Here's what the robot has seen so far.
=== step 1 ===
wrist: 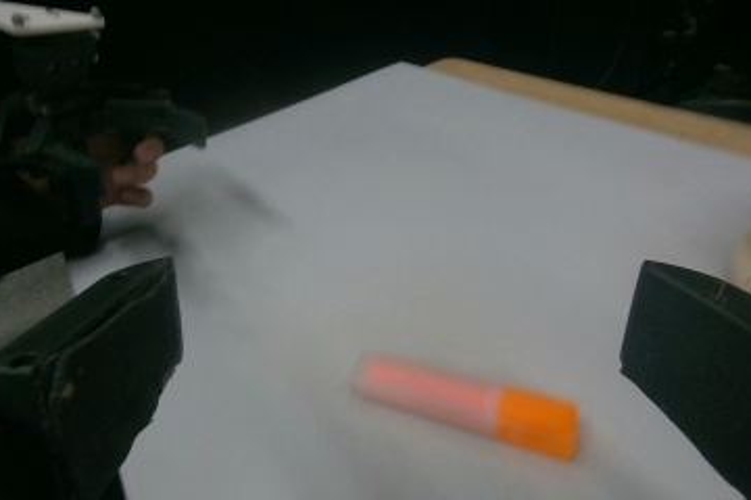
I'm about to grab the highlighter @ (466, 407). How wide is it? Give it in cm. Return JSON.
{"estimate_cm": 2.5}
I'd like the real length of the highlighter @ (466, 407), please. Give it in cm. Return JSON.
{"estimate_cm": 11.0}
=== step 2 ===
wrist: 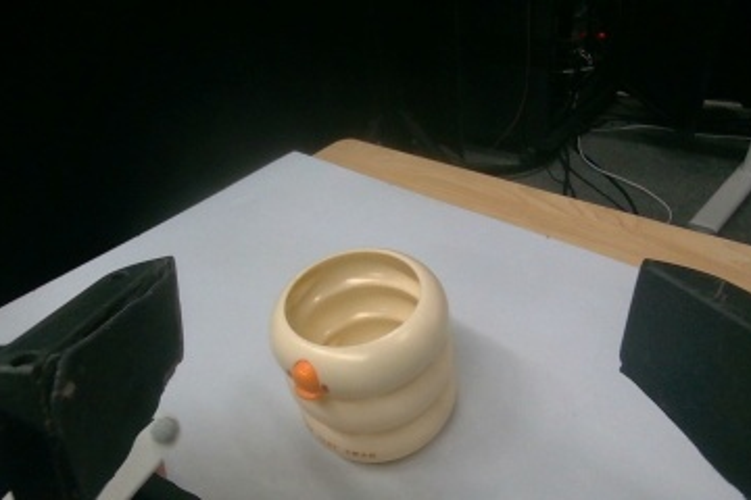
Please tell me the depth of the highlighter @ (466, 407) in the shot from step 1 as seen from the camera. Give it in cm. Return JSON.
{"estimate_cm": 22.4}
